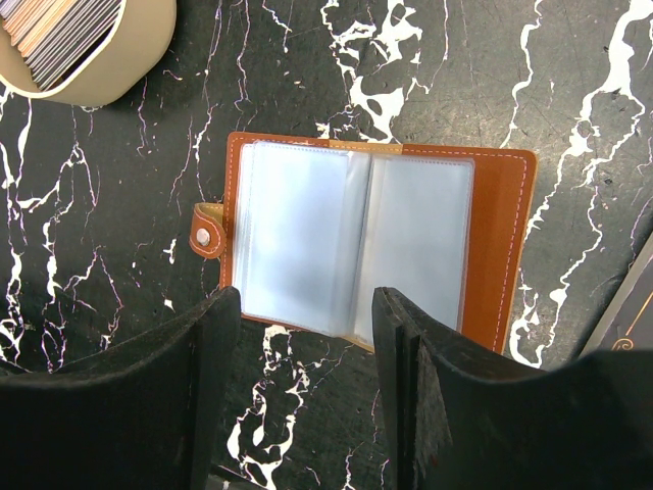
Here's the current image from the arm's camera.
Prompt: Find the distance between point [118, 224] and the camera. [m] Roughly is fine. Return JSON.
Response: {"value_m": 0.25}

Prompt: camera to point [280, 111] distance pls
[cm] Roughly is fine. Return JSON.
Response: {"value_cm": 21}

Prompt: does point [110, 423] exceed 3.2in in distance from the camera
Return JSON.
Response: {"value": false}

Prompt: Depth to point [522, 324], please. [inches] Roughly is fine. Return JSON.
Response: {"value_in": 8}

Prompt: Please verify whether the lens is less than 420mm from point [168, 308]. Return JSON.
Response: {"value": true}

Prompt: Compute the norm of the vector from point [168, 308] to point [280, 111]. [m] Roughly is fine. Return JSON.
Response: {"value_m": 0.14}

